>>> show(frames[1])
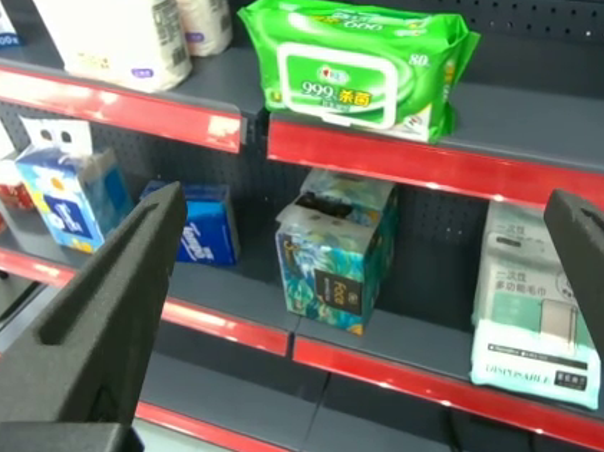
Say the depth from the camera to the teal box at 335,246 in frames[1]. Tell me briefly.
Approximately 69.9 centimeters.
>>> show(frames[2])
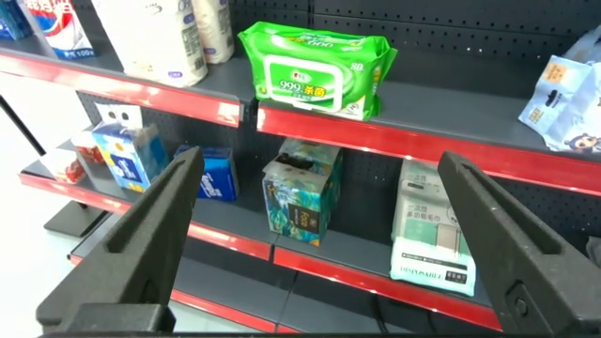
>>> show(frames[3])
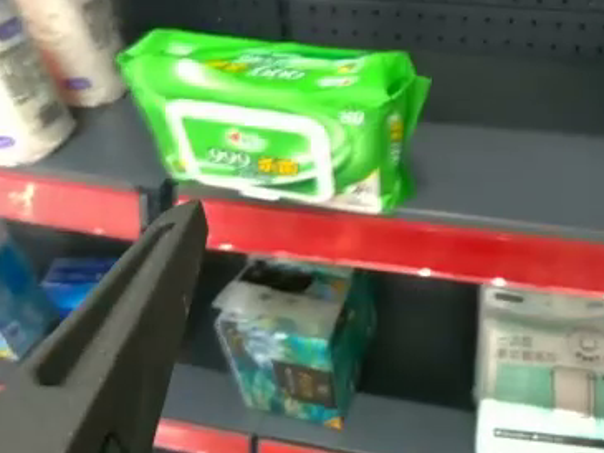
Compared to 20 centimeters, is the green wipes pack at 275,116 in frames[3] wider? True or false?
false
